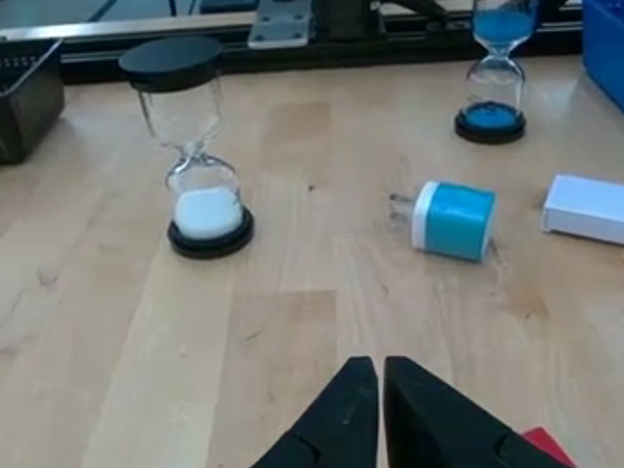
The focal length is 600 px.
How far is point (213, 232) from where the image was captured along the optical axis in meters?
0.307

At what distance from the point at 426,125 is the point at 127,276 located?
0.224 m

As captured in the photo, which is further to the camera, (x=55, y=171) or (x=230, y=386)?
(x=55, y=171)

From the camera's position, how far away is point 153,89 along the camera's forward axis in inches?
10.12

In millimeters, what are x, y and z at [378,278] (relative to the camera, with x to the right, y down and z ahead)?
(32, 21, 284)

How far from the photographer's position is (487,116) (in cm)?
38.6

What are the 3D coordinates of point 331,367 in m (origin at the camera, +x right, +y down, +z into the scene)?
(0.008, 0.055, 0.241)

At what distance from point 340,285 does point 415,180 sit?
0.336 ft

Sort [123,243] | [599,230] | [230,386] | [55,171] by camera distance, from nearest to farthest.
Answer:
[230,386] < [599,230] < [123,243] < [55,171]

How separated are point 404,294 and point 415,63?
288mm

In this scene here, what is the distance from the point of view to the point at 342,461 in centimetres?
6.5

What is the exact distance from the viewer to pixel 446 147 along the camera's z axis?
0.383m

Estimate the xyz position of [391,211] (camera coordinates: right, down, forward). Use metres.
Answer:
(0.044, -0.012, 0.329)

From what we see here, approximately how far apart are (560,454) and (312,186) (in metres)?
0.214

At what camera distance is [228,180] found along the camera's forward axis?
30.6 centimetres

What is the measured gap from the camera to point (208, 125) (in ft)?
0.928

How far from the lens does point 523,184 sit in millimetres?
341

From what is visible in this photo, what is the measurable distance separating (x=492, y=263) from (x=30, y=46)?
0.383 metres

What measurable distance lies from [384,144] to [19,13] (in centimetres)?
382.2

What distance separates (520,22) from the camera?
0.351 meters

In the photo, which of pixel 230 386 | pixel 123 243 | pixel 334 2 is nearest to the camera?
pixel 230 386

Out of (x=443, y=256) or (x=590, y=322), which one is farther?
(x=443, y=256)

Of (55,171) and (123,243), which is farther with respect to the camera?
(55,171)
